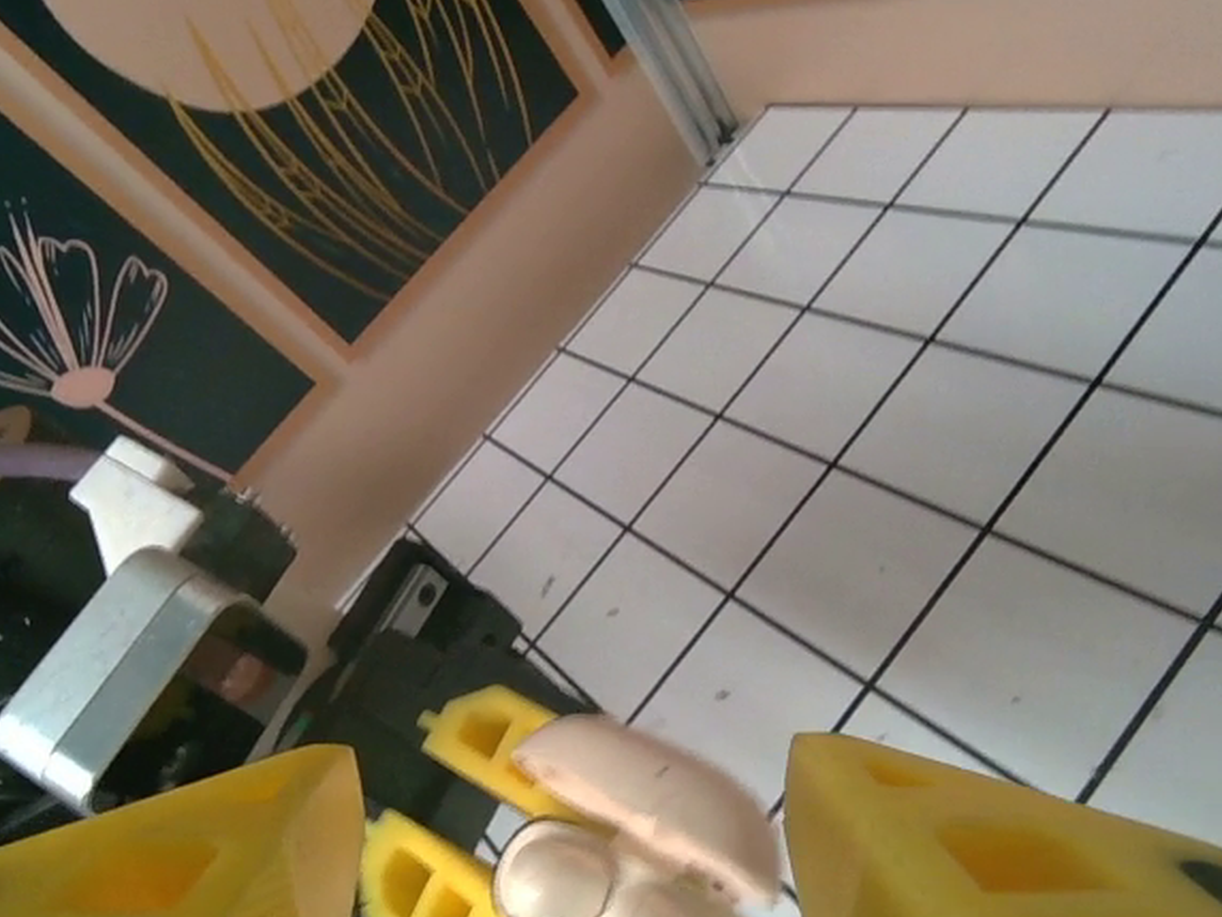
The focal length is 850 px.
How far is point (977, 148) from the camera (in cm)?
58.6
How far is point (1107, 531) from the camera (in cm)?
39.4
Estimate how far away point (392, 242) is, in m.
0.71
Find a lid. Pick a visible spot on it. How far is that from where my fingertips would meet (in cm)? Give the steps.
Where the fingertips would meet: pixel (569, 782), depth ≈ 9.3 cm
Lid: pixel (616, 772), depth ≈ 13.9 cm
Ahead = object depth − fingertip depth = 13.9 − 9.3 = 4.6 cm
Right of the fingertips ≈ 0.9 cm
Down from the fingertips ≈ 1.6 cm
Distance = √(ahead² + right² + down²) = √(4.6² + 0.9² + 1.6²) = 5.0 cm
